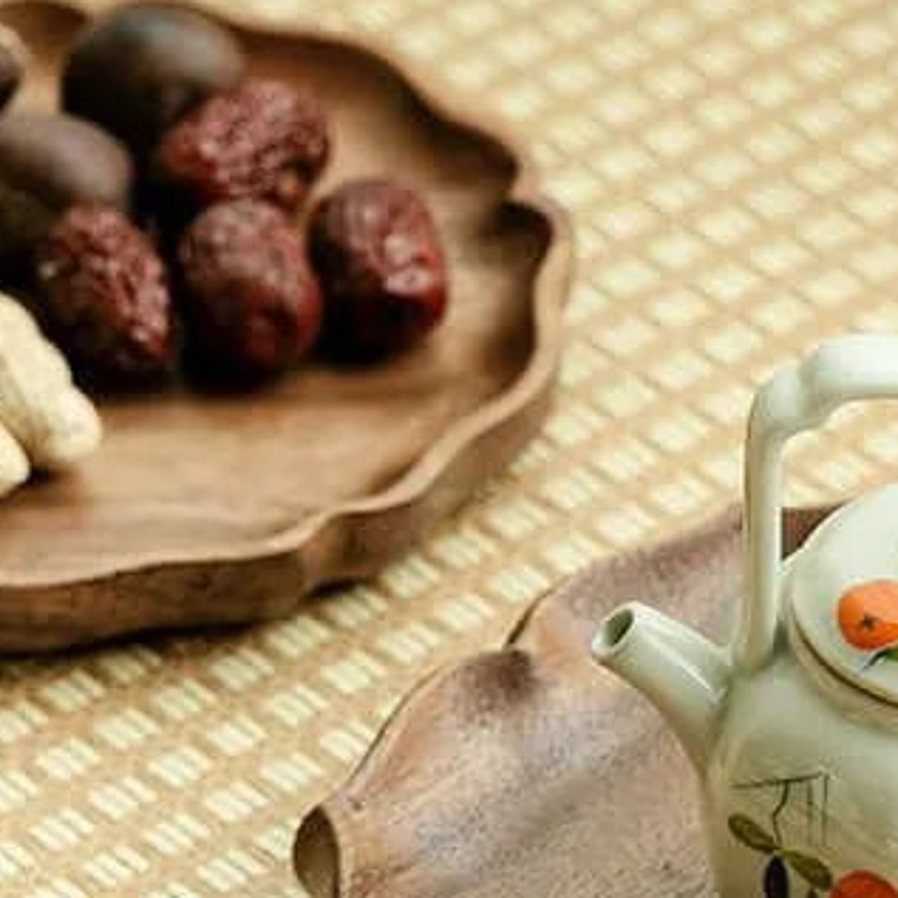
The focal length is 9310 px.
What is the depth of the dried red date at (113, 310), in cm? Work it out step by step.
Edges: (104, 205), (104, 392)
Actual size ~ 2.8 cm
Apparent size = 392 - 205 = 187 px
Distance = focal length * actual size / apparent size = 9310 * 2.8 / 187 = 139.4 cm
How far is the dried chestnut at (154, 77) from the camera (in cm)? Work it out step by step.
Edges: (79, 117), (211, 16)
Actual size ~ 2.5 cm
Apparent size = sqrt((211 - 79)**2 + (117 - 16)**2) = 166 px
Distance = focal length * actual size / apparent size = 9310 * 2.5 / 166 = 140.2 cm
